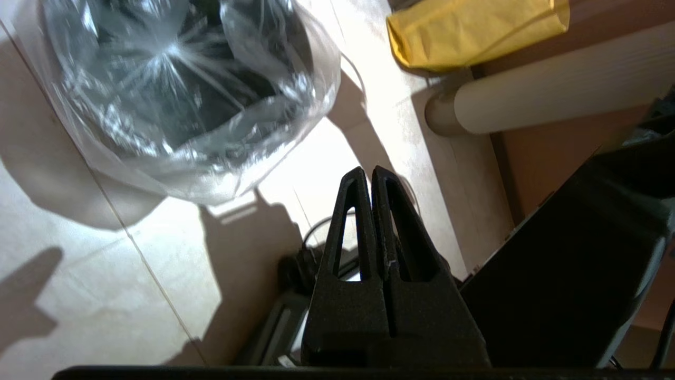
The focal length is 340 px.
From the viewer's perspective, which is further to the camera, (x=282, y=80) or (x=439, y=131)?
(x=439, y=131)

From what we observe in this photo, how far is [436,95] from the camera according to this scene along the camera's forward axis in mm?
1029

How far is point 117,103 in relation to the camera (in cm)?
27.0

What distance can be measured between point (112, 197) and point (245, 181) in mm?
322

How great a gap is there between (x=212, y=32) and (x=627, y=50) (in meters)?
0.753

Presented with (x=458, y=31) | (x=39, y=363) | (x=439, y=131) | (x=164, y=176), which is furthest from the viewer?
(x=439, y=131)

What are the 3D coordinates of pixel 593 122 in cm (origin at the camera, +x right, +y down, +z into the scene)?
(76.7, -22.4, 102.5)

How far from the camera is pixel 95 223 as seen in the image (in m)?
0.505

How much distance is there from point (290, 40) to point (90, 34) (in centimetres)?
18.9

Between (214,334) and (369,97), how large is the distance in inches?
25.31

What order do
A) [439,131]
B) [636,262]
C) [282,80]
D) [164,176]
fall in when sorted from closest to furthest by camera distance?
[636,262] < [164,176] < [282,80] < [439,131]

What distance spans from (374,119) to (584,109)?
467 mm

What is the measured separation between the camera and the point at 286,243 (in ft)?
2.331

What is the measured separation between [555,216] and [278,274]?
537 millimetres

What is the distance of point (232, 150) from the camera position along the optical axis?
1.097 feet

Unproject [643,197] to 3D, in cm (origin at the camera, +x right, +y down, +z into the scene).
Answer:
(18.3, 0.0, 20.5)

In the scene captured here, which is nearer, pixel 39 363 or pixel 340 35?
pixel 39 363

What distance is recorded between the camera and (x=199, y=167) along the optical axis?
307mm

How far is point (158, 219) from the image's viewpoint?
1.834ft

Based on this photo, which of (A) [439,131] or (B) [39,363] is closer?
(B) [39,363]

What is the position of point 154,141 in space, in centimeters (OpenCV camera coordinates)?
(-15.3, -4.6, 28.4)

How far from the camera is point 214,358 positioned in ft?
1.984

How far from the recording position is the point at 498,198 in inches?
50.76
